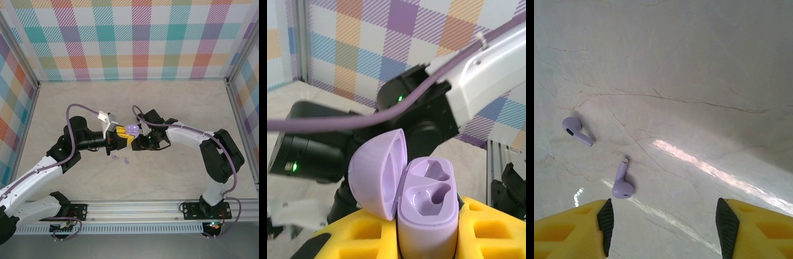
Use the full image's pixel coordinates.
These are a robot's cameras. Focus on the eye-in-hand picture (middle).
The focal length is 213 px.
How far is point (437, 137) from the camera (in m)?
0.194
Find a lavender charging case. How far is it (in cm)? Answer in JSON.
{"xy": [425, 227], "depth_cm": 6.0}
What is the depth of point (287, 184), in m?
0.414
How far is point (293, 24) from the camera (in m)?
0.699
